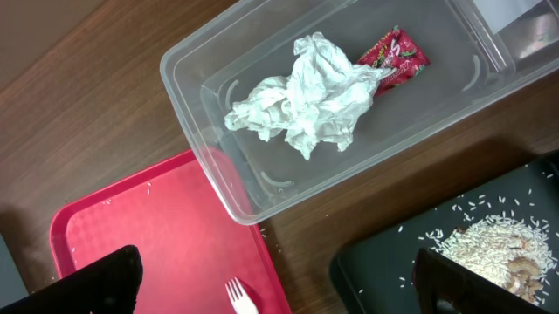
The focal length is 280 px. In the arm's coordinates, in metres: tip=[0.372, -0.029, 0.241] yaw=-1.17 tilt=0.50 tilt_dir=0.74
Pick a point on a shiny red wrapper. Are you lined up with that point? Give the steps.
Shiny red wrapper: at (394, 53)
Spot straight below the gripper: (311, 198)
Error right in the picture ≈ 0.087 m
Error up in the picture ≈ 0.157 m
Picture right, in the arm's axes = (cos(yaw), sin(yaw)) = (cos(-1.17), sin(-1.17)) = (0.390, -0.921)
Picture up, in the arm's axes = (-sin(yaw), cos(yaw)) = (0.921, 0.390)
Move = error right · picture right + error up · picture up = 0.087 · (0.390, -0.921) + 0.157 · (0.921, 0.390) = (0.179, -0.019) m
Goal = tip + move = (0.372, -0.029) + (0.179, -0.019) = (0.551, -0.048) m
Distance to move = √(0.179² + (-0.019)²) = 0.180 m
Lined up (within 0.02 m)? 0.180 ≥ 0.02, so no
